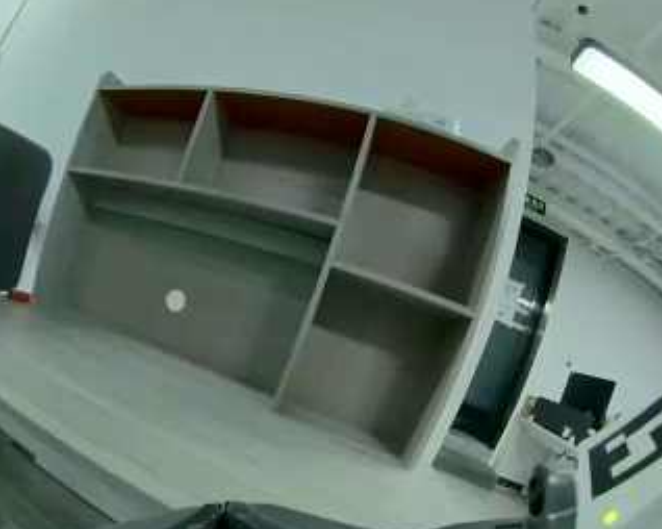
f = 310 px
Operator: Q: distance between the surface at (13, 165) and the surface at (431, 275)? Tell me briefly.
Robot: Measured in 3D, the distance from the surface at (13, 165) to the surface at (431, 275) is 926 mm.
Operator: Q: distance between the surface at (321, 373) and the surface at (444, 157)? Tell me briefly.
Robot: Measured in 3D, the distance from the surface at (321, 373) to the surface at (444, 157) is 467 mm.
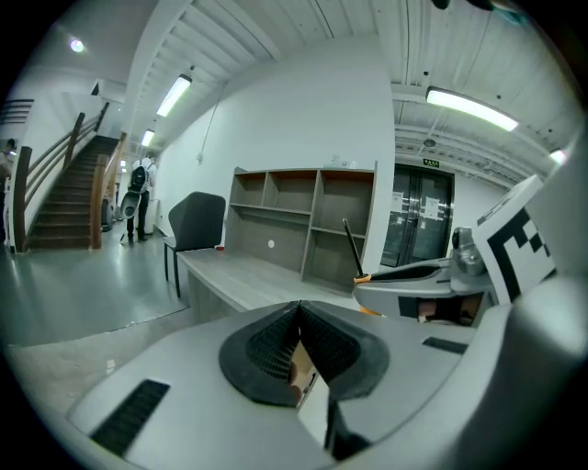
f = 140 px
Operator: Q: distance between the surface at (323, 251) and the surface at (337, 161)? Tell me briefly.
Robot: Measured in 3D, the distance from the surface at (323, 251) to the surface at (337, 161) is 455 mm.
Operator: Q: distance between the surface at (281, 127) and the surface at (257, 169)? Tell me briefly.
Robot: Measured in 3D, the distance from the surface at (281, 127) to the surface at (257, 169) is 349 mm.
